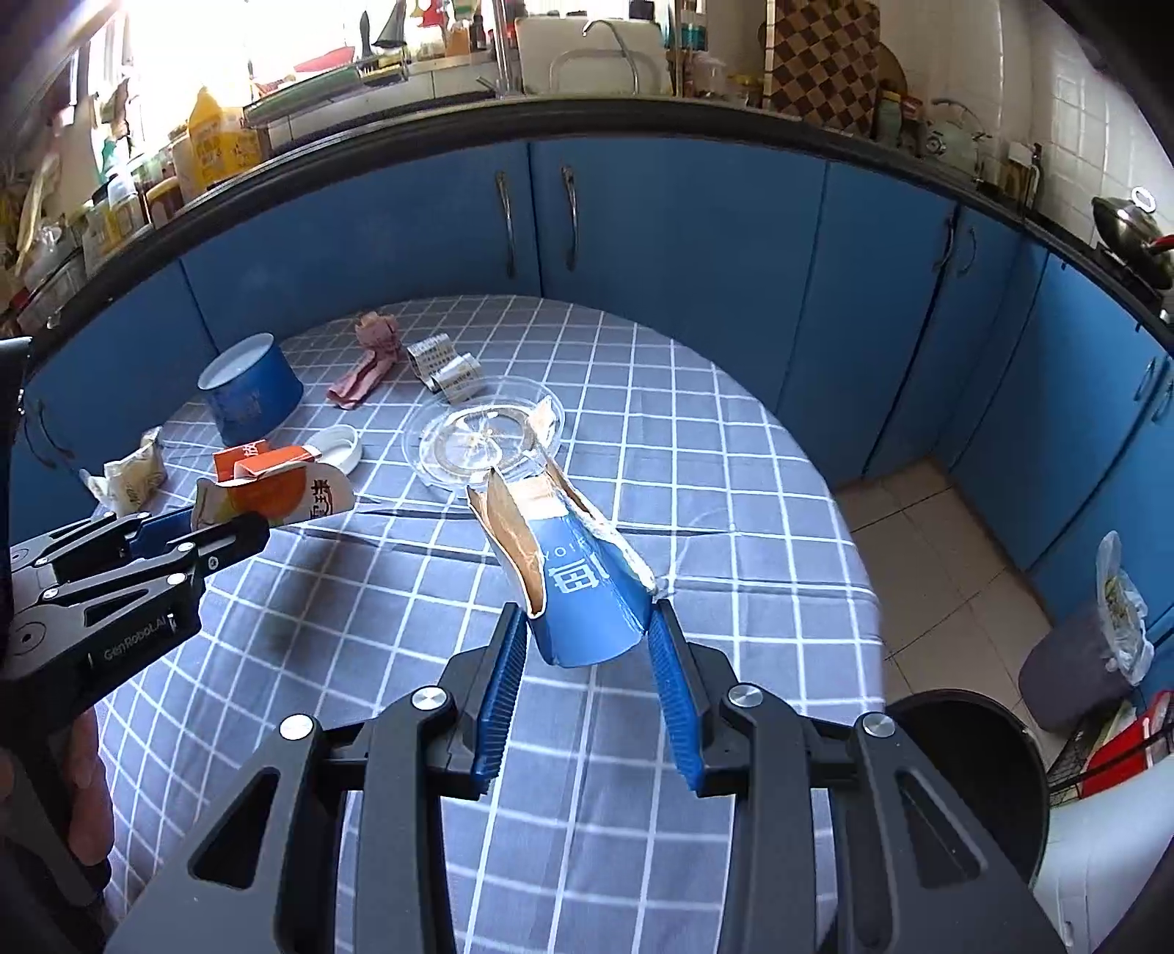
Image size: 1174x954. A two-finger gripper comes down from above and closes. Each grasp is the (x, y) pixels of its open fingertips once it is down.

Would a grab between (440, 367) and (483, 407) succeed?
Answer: No

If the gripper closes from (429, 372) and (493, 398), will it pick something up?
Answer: No

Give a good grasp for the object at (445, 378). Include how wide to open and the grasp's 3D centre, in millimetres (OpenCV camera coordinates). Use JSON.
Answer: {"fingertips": [[426, 414], [489, 360]], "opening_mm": 65, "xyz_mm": [-81, -73, 276]}

